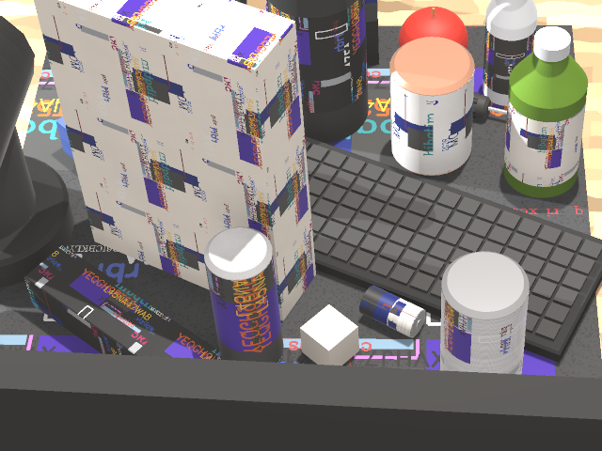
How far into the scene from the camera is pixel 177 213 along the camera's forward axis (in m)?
1.242

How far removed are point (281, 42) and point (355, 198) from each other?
0.949ft

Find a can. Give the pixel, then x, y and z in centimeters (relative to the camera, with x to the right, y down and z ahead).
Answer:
(483, 314), at (13.6, 6.6, 111.9)

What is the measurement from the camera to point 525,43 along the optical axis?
137.2 centimetres

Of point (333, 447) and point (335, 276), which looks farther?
point (335, 276)

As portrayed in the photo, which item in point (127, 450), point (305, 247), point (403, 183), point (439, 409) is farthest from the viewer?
point (403, 183)

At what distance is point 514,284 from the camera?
1.134 meters

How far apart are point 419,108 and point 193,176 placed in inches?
9.10

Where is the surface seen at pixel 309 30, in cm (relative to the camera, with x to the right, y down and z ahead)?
(0.8, -16.9, 130.5)

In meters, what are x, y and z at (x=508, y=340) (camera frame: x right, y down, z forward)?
(0.158, 0.088, 1.146)

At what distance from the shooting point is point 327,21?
1.299m

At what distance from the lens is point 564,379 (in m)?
0.614

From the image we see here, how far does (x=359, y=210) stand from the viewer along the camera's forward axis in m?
1.334

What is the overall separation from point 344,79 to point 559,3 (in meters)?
0.292

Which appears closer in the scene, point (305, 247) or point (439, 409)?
point (439, 409)

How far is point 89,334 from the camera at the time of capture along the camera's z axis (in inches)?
49.37

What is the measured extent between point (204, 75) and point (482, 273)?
258 mm

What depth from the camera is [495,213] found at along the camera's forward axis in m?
1.319
